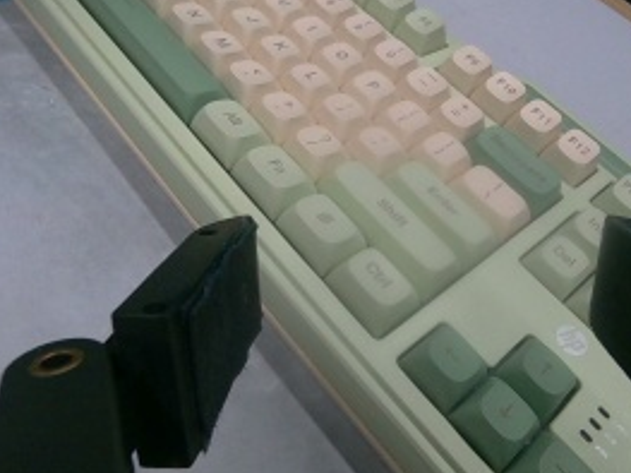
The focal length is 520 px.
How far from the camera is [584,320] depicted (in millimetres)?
152

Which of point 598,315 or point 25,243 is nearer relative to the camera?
point 598,315

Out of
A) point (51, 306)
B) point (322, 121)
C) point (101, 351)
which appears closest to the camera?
point (101, 351)

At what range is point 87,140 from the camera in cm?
19.3

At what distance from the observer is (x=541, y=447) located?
0.122m

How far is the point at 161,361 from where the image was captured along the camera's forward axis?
6.9 centimetres

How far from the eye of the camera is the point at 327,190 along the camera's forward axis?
0.164m

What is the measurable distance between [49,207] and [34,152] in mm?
25

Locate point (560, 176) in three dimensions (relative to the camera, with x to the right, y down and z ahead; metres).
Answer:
(0.093, -0.023, 0.187)

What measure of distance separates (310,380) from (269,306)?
0.081 feet

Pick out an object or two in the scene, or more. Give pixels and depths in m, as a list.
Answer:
- arrow keys (500, 390): 0.128 m

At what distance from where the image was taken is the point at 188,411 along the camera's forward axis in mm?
72

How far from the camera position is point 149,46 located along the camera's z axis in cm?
18.6

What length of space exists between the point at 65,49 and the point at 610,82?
294 millimetres

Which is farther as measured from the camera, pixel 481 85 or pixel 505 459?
pixel 481 85

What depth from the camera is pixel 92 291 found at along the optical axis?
15.8 cm

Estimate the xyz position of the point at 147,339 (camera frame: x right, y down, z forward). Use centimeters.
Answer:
(-2.1, 1.3, 6.9)
